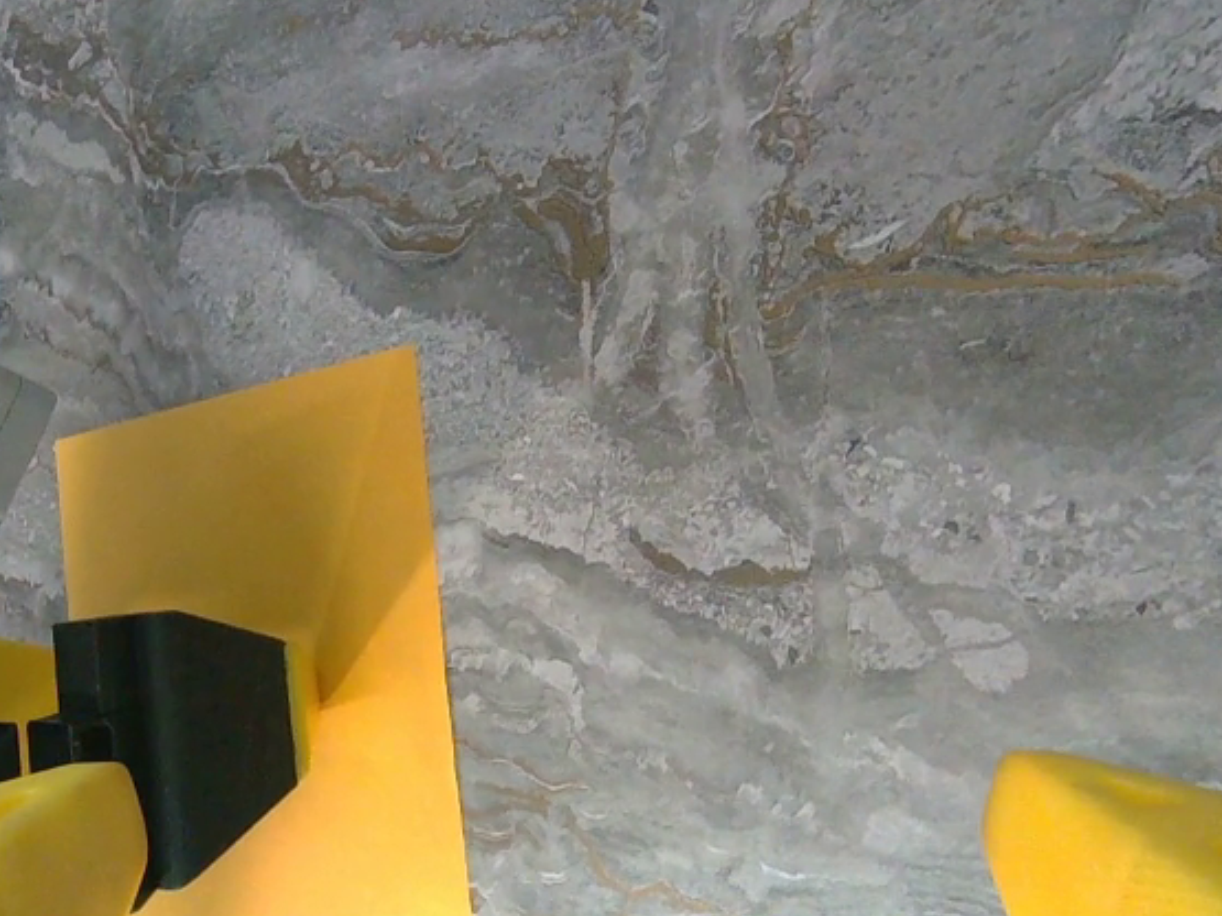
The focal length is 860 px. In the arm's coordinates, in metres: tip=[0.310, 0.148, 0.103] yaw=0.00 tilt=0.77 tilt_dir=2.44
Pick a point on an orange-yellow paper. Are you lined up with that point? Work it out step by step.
Orange-yellow paper: pixel (267, 507)
Where the gripper would land if it went straight down: (834, 664)
Gap right in the picture ≈ -0.171 m
Gap up in the picture ≈ 0.030 m
Picture right, in the arm's axes = (cos(yaw), sin(yaw)) = (cos(0.00), sin(0.00)) = (1.000, 0.000)
Picture up, in the arm's axes = (-sin(yaw), cos(yaw)) = (0.000, 1.000)
Move = gap right × picture right + gap up × picture up = -0.171 × (1.000, 0.000) + 0.030 × (0.000, 1.000) = (-0.171, 0.030) m
Goal = tip + move = (0.310, 0.148) + (-0.171, 0.030) = (0.139, 0.178) m
Length of the move = √((-0.171)² + 0.030²) = 0.174 m
Lined up (within 0.02 m)? 0.174 ≥ 0.02, so no
